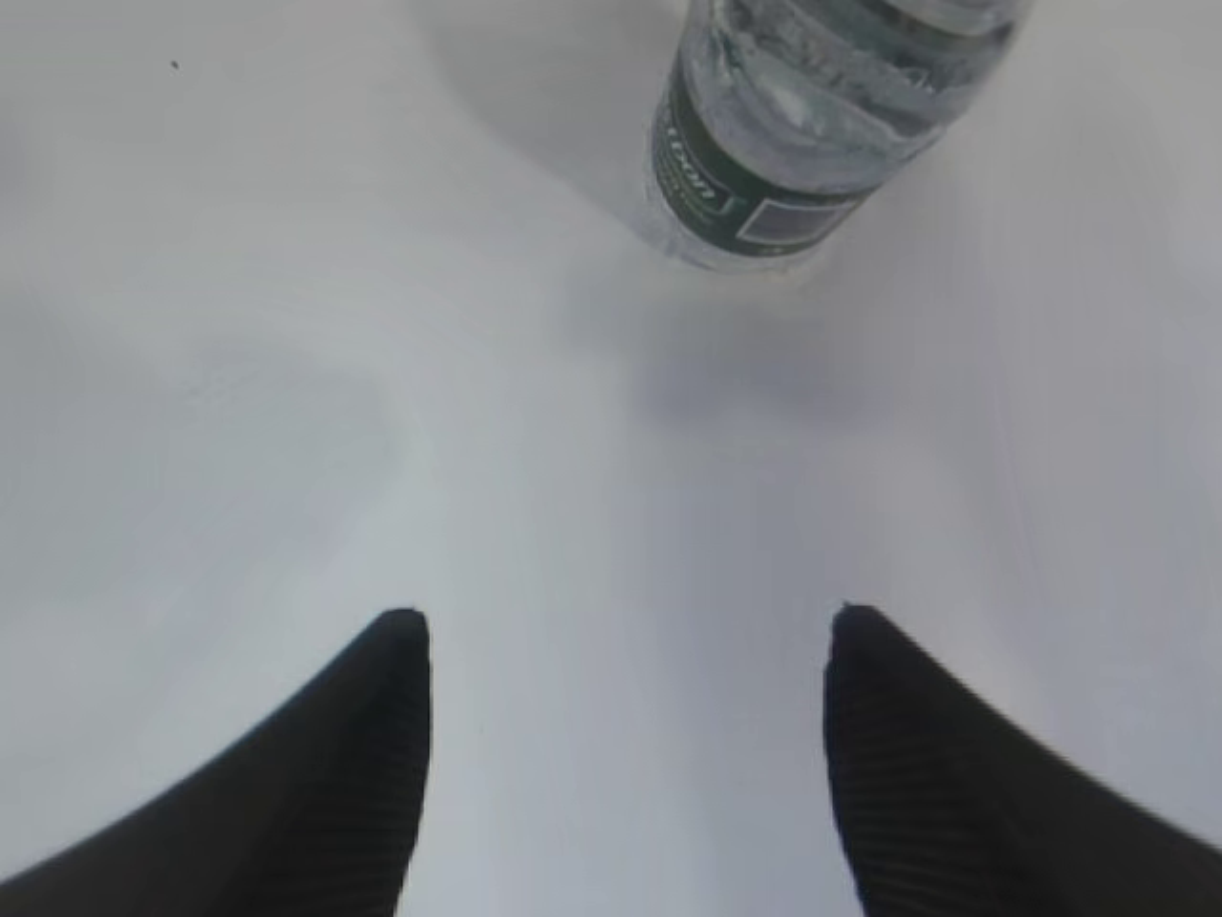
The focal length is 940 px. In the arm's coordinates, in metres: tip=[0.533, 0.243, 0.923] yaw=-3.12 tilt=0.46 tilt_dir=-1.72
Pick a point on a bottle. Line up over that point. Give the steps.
Bottle: pixel (799, 104)
Going straight down, the gripper lands at: (576, 582)
Gap right in the picture ≈ 0.034 m
Gap up in the picture ≈ 0.093 m
Picture right, in the arm's axes = (cos(yaw), sin(yaw)) = (cos(-3.12), sin(-3.12)) = (-1.000, -0.022)
Picture up, in the arm's axes = (-sin(yaw), cos(yaw)) = (0.022, -1.000)
Move = gap right × picture right + gap up × picture up = 0.034 × (-1.000, -0.022) + 0.093 × (0.022, -1.000) = (-0.032, -0.094) m
New position = tip + move = (0.533, 0.243) + (-0.032, -0.094) = (0.501, 0.149) m
Length of the move = √((-0.032)² + (-0.094)²) = 0.099 m
Already lined up (within 0.02 m)? 0.099 ≥ 0.02, so no
